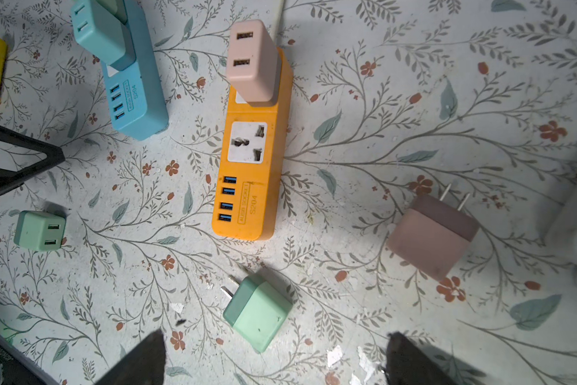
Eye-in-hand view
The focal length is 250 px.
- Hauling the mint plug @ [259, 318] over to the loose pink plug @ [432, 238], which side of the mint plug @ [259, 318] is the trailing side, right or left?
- Left
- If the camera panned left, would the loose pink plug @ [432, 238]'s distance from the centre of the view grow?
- Yes
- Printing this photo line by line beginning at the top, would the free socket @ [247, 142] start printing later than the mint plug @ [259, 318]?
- No
